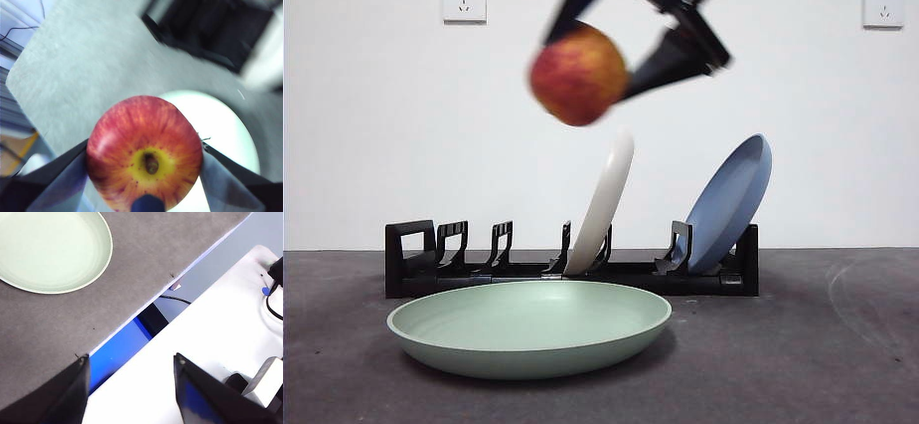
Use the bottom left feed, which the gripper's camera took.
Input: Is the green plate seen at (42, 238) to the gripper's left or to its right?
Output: Left
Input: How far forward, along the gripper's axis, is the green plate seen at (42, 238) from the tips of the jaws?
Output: Approximately 338 mm
